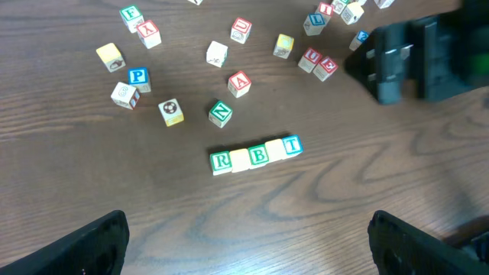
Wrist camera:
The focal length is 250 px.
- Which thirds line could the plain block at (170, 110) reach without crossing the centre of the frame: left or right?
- left
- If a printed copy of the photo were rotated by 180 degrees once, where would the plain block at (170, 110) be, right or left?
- right
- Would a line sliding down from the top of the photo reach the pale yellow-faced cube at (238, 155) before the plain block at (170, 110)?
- no
